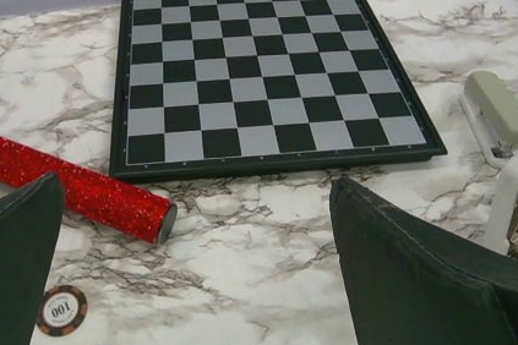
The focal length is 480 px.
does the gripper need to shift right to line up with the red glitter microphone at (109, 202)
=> no
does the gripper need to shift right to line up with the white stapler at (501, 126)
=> yes
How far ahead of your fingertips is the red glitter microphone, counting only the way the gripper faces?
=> 12.8cm
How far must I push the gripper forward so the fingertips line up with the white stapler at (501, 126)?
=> 20.3cm
